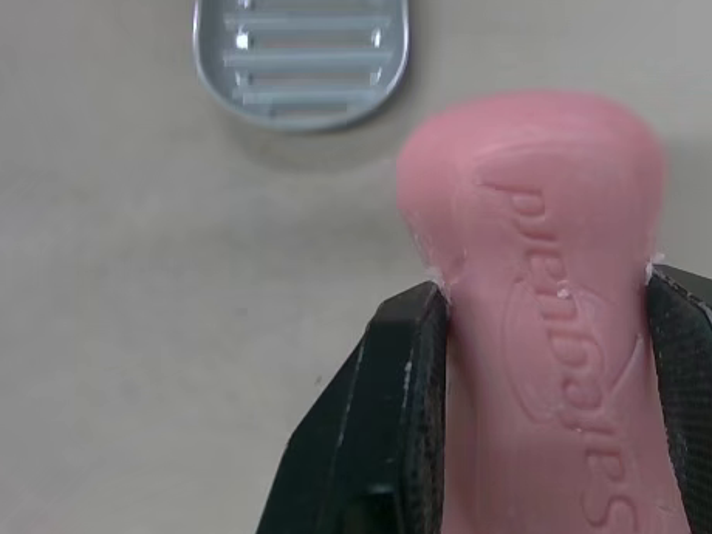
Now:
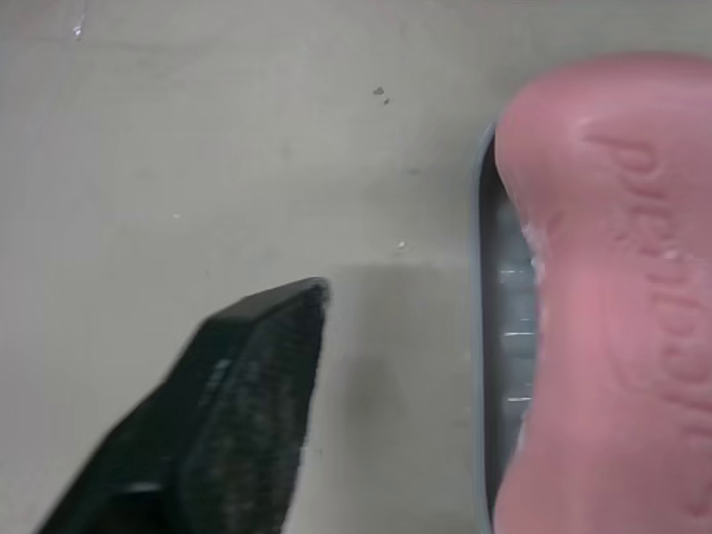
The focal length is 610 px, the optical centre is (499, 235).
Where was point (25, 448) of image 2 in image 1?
out of view
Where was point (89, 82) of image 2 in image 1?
out of view
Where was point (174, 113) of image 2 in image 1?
out of view
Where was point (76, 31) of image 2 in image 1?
out of view
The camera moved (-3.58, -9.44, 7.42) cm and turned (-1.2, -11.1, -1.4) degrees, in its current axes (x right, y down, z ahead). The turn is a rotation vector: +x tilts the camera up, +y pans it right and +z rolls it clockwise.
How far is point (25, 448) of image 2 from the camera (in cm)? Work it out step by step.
In image 1: out of view, so can't triangulate
Estimated depth ~ 10.7 cm
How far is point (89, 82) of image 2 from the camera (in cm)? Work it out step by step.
In image 1: out of view, so can't triangulate
Estimated depth ~ 12.9 cm
